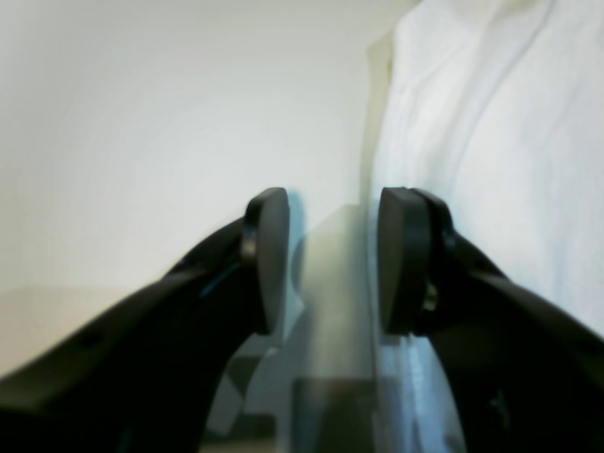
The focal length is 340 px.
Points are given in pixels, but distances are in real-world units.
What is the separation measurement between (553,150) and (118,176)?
0.587 ft

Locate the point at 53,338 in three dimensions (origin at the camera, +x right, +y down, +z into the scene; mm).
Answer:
(-92, 42, 139)

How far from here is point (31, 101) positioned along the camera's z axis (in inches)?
6.20

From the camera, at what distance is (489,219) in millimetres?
125

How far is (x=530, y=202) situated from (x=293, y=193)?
0.096 meters

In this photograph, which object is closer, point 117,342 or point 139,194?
point 117,342

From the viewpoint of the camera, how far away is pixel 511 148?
0.423 feet

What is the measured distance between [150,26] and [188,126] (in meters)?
0.051

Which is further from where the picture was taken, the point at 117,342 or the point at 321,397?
the point at 321,397

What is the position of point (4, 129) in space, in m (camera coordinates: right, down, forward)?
(-0.121, -0.040, 0.156)

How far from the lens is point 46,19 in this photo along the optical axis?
16.4 cm

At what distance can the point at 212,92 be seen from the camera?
6.09 inches

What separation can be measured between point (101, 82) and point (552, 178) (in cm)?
19.3

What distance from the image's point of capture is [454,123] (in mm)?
131

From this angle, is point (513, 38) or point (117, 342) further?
point (513, 38)

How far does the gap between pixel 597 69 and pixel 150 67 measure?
7.68 inches

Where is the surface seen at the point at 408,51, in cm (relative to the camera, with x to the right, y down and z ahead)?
(4.4, -7.2, 13.7)

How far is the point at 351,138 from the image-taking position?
0.488 feet

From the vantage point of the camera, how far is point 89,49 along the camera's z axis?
161 mm

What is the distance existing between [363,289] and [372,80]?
9.3 centimetres

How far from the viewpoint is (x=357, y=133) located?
5.86 inches
